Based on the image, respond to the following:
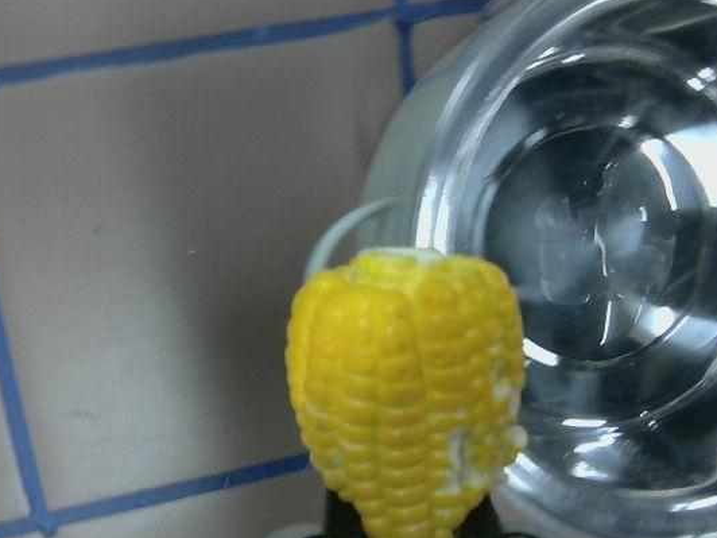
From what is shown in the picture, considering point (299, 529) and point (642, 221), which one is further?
point (642, 221)

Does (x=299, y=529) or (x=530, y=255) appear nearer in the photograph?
(x=299, y=529)

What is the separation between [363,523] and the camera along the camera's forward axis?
0.13 meters

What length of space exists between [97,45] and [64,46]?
0.055ft

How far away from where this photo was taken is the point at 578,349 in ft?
1.11

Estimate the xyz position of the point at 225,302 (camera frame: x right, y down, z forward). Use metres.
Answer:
(-0.074, 0.019, 0.346)

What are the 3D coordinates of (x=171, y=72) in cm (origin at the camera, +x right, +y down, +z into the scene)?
(-9.8, -10.3, 32.8)

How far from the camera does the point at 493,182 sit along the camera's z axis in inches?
12.60

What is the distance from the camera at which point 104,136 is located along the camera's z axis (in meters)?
0.33

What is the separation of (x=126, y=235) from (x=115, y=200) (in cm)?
1.9

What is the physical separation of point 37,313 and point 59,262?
1.18 inches

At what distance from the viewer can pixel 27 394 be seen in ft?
1.09

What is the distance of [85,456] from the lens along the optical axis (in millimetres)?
338

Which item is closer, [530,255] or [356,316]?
[356,316]

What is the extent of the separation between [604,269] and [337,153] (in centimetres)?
15.7

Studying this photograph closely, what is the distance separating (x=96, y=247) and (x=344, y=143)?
0.474 feet

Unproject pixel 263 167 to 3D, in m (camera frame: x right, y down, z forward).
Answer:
(-0.052, -0.055, 0.341)

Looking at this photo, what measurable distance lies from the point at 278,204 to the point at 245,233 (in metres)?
0.02

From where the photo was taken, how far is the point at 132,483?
13.52 inches

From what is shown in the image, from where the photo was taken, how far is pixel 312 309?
124 millimetres

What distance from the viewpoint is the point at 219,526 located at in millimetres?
353
